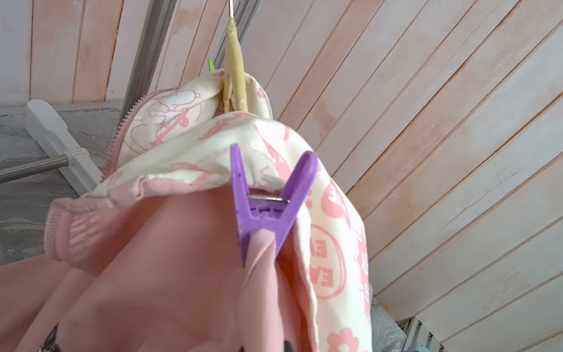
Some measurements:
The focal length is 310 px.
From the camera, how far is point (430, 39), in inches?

about 23.2 inches

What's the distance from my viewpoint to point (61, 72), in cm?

about 53.8 centimeters

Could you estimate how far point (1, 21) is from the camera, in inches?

about 17.1 inches

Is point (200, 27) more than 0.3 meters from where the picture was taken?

yes

